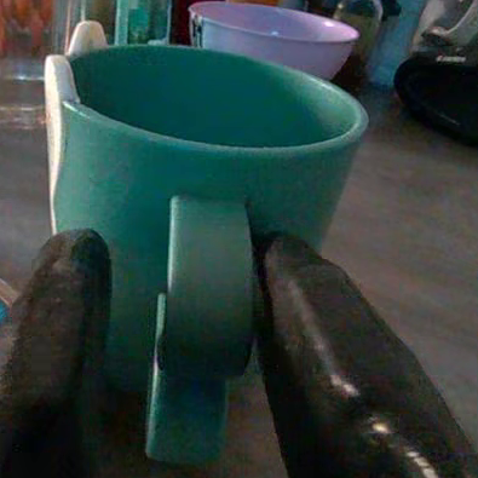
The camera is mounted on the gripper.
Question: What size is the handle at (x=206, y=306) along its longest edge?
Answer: 5.2 centimeters

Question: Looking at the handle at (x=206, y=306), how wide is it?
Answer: 1.6 centimeters

